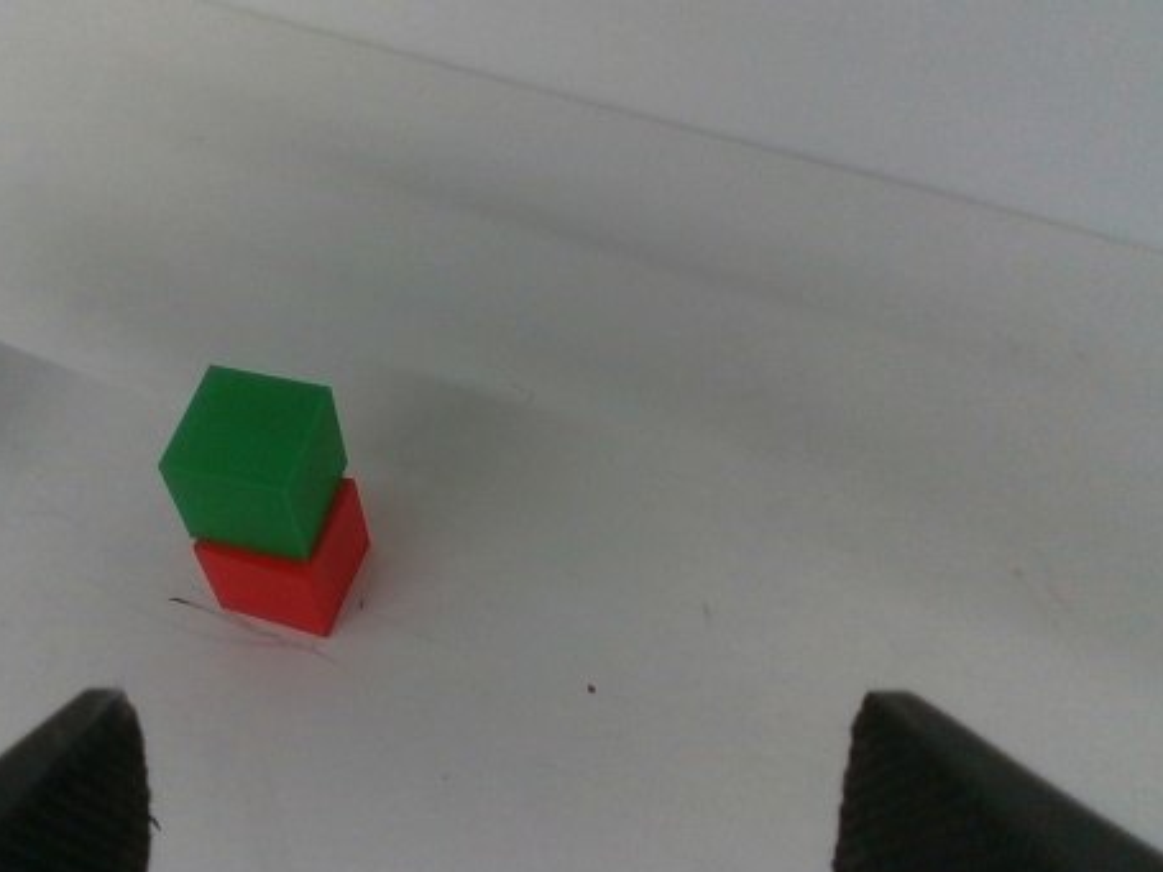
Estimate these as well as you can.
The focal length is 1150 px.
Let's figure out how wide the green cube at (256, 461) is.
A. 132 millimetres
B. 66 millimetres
B
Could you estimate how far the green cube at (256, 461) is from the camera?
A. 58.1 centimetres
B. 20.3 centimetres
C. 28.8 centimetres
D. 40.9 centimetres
D
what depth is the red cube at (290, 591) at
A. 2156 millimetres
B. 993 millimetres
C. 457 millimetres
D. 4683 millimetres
C
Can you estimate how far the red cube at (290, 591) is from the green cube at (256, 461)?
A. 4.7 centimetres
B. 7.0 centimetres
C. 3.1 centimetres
B
